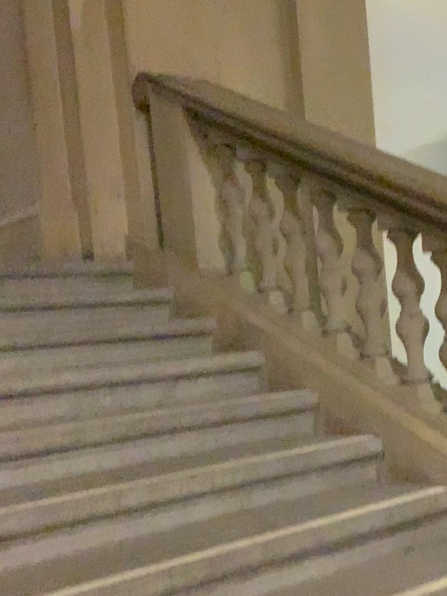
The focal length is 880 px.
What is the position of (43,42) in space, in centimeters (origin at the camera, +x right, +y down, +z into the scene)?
(-85, -120, 438)

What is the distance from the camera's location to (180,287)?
3969 millimetres

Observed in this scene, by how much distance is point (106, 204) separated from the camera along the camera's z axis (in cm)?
436

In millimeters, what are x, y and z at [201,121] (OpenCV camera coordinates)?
(-90, -757, 3914)

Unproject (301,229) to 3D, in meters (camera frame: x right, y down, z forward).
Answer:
(0.31, -0.27, 3.54)

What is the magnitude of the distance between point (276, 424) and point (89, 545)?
1003 millimetres

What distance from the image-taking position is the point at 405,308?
310 cm

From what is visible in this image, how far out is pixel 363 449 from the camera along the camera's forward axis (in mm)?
2898

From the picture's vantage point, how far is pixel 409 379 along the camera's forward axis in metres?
3.10

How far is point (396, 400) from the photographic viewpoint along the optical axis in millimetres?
3000

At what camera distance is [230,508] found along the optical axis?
8.24 ft

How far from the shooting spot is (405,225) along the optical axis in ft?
9.94

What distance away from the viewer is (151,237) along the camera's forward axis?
424cm

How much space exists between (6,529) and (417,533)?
120 centimetres

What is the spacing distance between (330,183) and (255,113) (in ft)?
1.64
